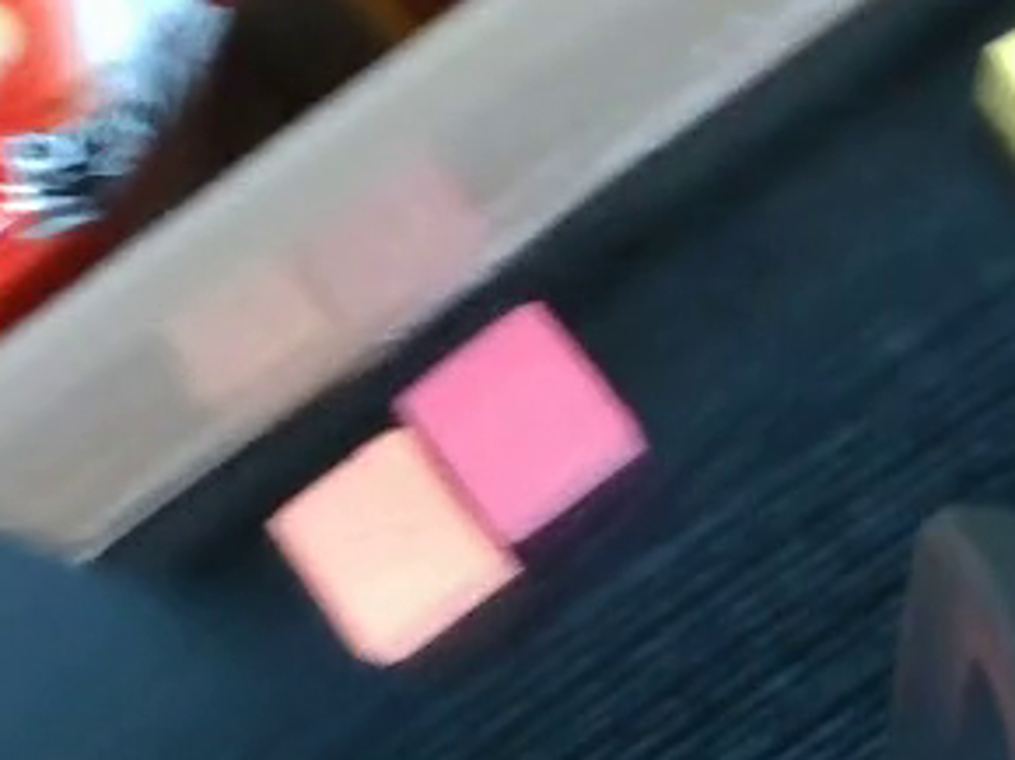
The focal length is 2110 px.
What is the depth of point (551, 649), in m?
0.487
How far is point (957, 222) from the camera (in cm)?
49.8
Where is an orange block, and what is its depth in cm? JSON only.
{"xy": [393, 555], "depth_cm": 47.1}
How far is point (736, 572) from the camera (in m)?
0.483
